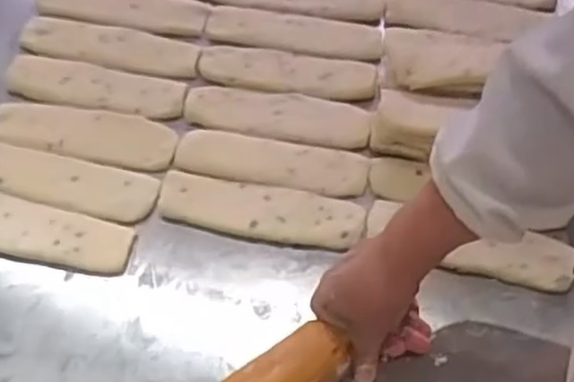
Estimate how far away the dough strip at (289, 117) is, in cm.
70.6
